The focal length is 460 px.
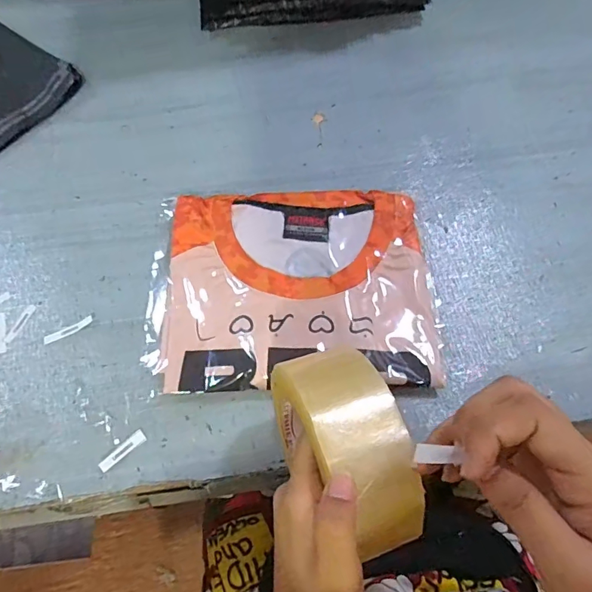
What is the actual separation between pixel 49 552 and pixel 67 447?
531 mm

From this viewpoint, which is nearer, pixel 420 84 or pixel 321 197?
pixel 321 197

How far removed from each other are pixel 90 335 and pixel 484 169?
0.414m

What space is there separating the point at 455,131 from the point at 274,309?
0.963 feet

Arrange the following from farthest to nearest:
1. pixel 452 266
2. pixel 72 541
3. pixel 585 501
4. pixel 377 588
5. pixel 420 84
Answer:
pixel 72 541
pixel 420 84
pixel 452 266
pixel 377 588
pixel 585 501

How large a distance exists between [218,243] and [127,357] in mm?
125

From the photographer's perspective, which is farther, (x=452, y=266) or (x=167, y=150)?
(x=167, y=150)

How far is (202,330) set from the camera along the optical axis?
1.248 feet

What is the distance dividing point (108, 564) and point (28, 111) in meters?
0.849

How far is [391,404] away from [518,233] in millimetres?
282

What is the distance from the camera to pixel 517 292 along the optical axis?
0.414 metres

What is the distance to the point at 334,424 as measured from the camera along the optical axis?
0.237 meters

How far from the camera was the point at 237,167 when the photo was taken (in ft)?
1.538

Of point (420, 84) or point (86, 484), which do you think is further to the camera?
point (420, 84)

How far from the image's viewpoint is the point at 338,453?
0.755ft

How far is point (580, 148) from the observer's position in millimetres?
486

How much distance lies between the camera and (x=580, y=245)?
0.436m

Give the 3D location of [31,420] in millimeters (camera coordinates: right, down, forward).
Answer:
(-210, 99, 363)

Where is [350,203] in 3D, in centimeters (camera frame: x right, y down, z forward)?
(5.1, -8.7, 42.9)

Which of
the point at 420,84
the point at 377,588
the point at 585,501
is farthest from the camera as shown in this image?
the point at 420,84

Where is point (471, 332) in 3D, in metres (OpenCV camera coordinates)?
(0.152, 0.032, 0.396)

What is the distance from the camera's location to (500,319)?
404 mm

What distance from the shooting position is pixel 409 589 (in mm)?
340
